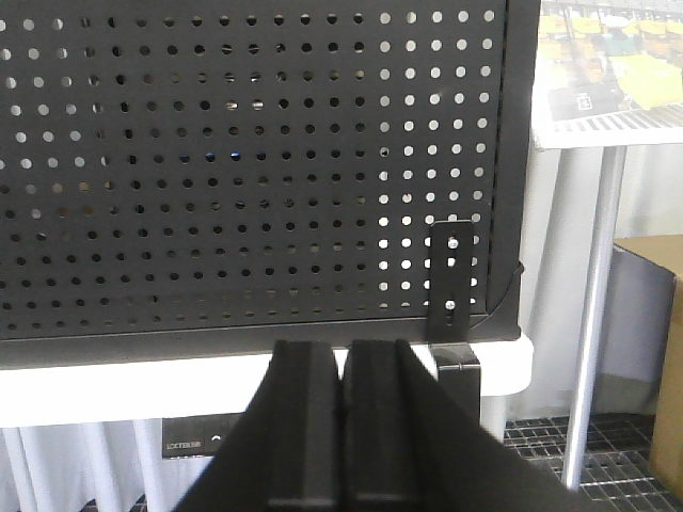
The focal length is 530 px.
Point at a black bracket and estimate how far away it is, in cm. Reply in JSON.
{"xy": [451, 244], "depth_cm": 36.3}
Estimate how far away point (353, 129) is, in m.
0.341
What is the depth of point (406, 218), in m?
0.362
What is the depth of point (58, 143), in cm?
33.3
